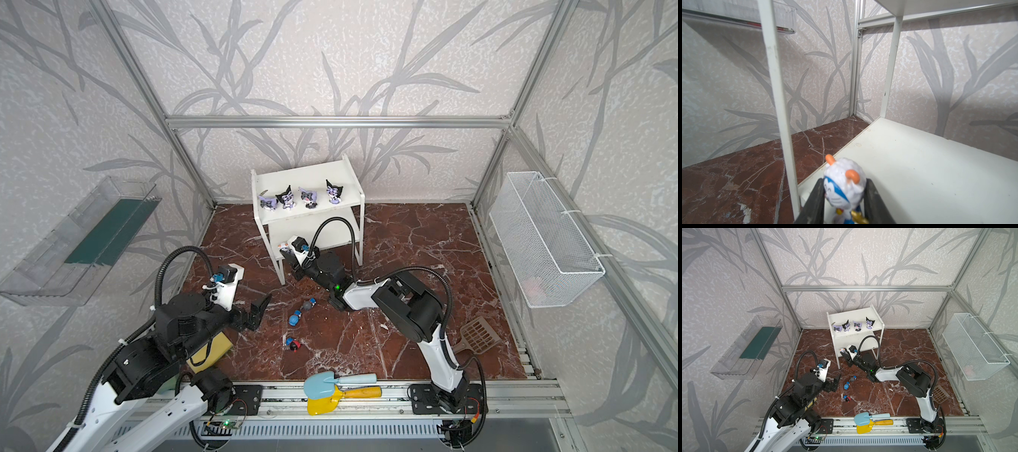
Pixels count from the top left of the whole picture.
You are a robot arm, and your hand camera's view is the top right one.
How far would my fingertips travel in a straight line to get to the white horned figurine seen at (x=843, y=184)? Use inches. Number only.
0.8
